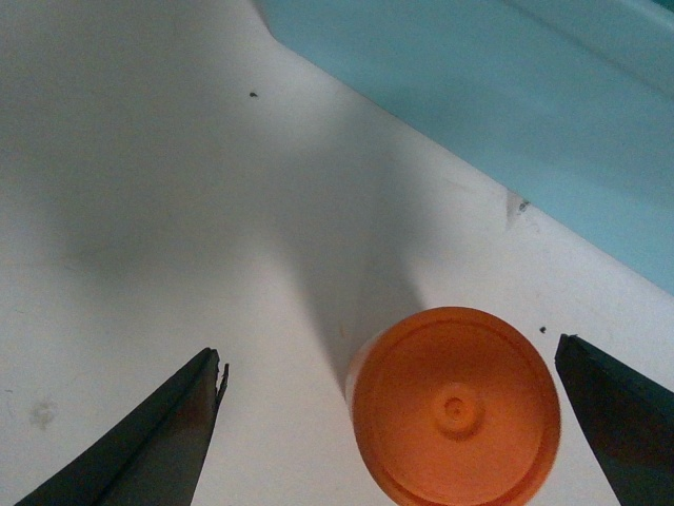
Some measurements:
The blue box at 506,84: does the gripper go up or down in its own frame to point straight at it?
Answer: Move the gripper up.
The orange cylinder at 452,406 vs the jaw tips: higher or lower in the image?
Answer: The orange cylinder at 452,406 is lower in the image.
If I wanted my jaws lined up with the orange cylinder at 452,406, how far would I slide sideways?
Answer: I'd say 1.7 cm to the right.
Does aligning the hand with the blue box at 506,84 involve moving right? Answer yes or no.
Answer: yes
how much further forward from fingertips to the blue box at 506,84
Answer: 6.3 cm.
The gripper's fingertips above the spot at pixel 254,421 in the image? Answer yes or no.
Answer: Yes.
